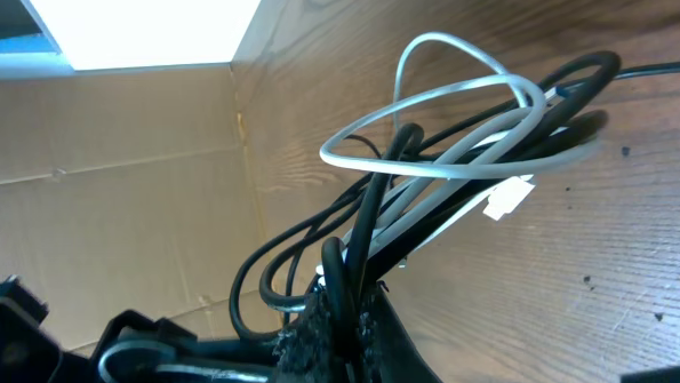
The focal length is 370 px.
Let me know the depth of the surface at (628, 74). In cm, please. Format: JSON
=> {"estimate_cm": 19.2}
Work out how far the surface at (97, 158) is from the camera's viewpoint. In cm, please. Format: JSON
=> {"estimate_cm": 83.3}
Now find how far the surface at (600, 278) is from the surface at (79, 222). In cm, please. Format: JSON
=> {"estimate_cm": 94.4}
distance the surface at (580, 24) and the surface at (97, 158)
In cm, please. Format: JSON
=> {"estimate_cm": 92.9}
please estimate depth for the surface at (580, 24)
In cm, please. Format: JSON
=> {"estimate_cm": 20.8}
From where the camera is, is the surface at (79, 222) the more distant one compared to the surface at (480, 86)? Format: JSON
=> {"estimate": true}
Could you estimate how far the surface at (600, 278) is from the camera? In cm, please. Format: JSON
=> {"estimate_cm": 22.8}
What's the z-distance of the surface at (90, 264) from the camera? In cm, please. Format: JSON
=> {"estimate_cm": 82.2}
